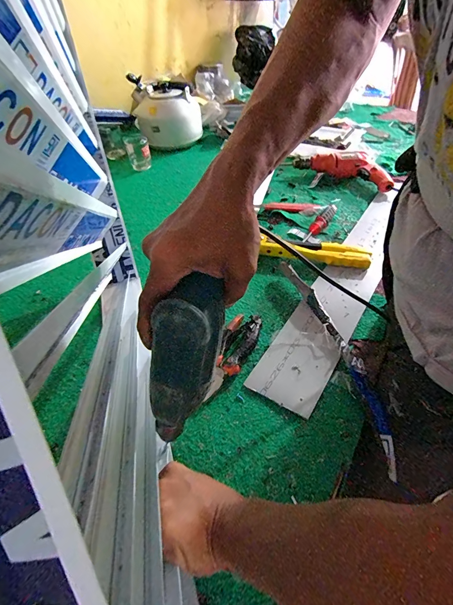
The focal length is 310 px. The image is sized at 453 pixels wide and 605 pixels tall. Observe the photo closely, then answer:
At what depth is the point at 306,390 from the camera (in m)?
0.447

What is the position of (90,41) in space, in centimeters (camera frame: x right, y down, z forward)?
(-48.9, -94.1, 111.7)

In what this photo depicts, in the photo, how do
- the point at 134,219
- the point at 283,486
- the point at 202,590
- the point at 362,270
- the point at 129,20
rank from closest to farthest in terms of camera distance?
1. the point at 202,590
2. the point at 283,486
3. the point at 362,270
4. the point at 134,219
5. the point at 129,20

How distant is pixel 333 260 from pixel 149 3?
1.378m

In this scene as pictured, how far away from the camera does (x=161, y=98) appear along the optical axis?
3.298 feet

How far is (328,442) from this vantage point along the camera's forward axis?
0.402 metres

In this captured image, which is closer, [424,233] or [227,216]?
[227,216]

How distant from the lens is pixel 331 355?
0.480m

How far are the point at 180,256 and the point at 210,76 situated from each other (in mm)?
1550

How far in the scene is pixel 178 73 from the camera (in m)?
1.419

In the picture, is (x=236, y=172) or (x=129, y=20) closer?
(x=236, y=172)

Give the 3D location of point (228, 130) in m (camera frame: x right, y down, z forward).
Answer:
(0.009, -0.616, 1.107)

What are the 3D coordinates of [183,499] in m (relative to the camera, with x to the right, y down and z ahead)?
(-0.041, 0.187, 0.305)

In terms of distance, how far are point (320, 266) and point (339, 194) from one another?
0.300 m

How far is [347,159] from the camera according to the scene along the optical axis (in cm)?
83.4

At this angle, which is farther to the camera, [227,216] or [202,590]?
[202,590]

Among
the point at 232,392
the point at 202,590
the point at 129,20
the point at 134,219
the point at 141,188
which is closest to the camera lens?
the point at 202,590

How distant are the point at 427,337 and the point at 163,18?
1613mm

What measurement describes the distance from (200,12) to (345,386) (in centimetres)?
179.1

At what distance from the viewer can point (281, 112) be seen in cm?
25.9

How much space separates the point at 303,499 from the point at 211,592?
0.128 metres

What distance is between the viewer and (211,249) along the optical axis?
240mm

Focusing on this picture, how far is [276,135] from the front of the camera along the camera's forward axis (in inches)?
10.29
